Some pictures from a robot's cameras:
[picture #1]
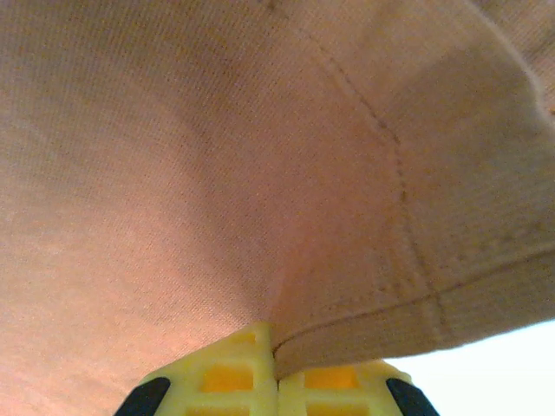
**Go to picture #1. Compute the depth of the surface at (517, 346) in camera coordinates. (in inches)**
~4.1 inches

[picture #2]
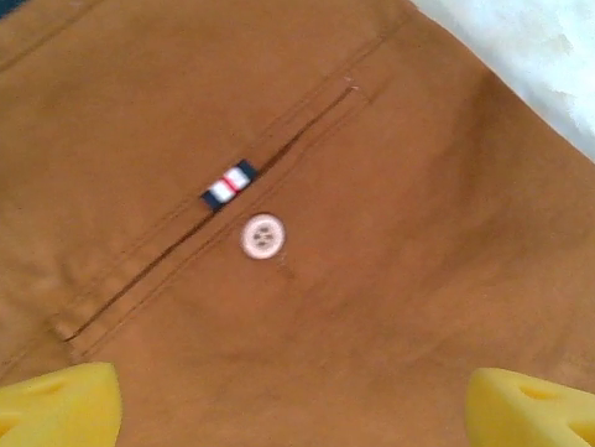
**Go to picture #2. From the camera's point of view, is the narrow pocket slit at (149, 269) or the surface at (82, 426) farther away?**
The narrow pocket slit at (149, 269)

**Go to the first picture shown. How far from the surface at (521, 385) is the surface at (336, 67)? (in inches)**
~4.7 inches

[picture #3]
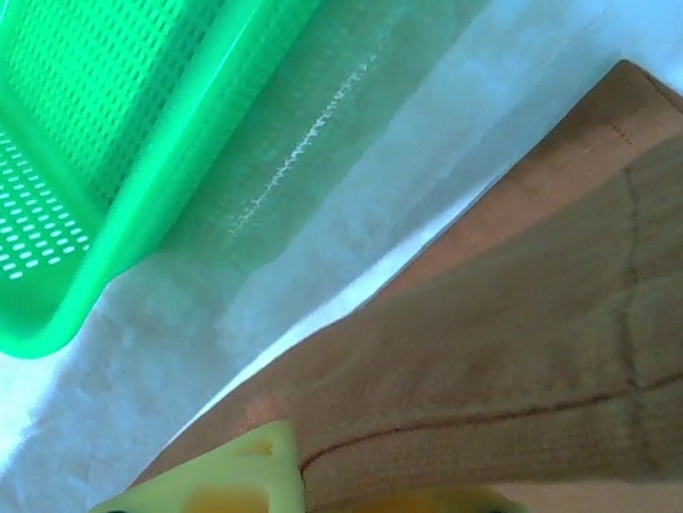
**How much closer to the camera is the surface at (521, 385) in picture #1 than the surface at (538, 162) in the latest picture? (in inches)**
5.2 inches

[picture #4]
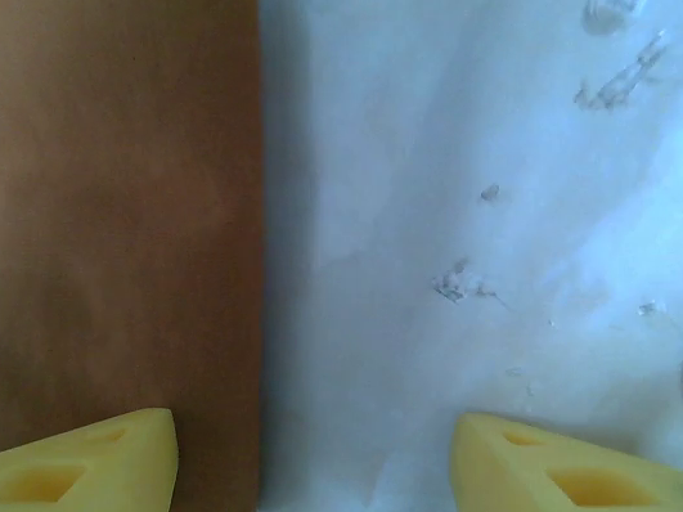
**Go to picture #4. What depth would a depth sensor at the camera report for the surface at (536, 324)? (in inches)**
~3.3 inches

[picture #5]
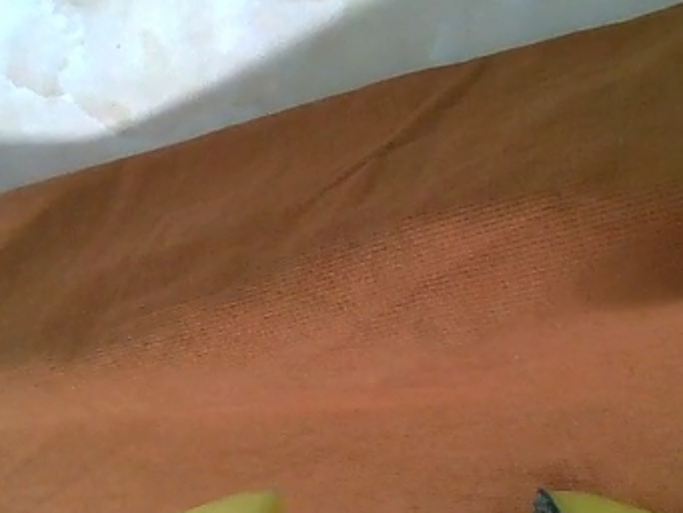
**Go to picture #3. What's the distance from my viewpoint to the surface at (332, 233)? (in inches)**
~11.7 inches

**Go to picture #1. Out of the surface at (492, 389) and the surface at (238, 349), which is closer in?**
The surface at (238, 349)

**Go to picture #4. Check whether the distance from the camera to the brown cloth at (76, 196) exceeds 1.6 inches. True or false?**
True

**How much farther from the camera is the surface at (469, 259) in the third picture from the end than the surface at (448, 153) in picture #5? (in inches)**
4.5 inches

